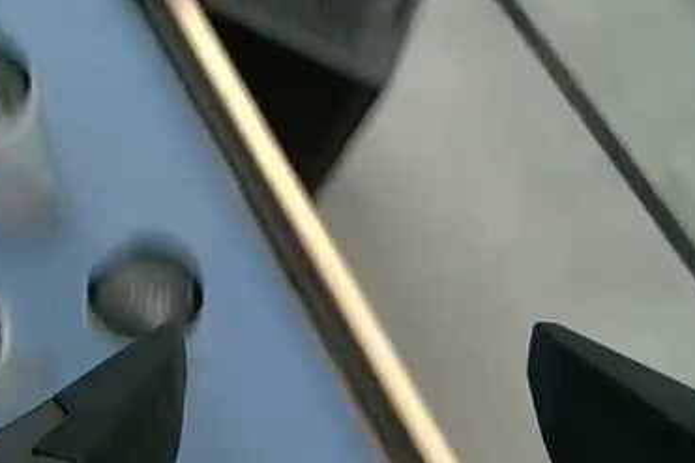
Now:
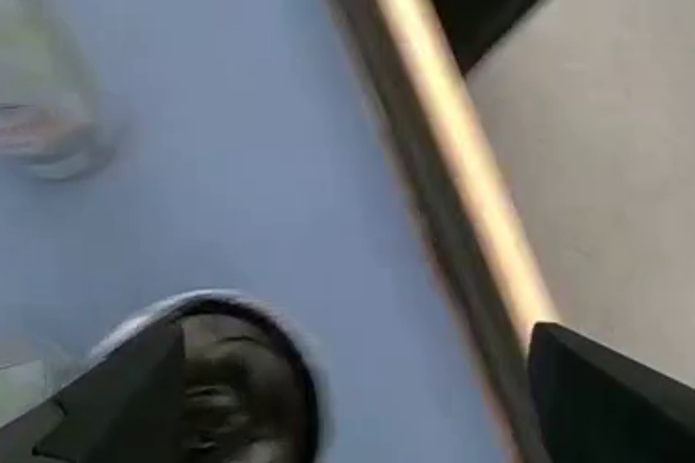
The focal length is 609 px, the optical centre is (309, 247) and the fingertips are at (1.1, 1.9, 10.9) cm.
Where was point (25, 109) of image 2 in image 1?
[21, 180]
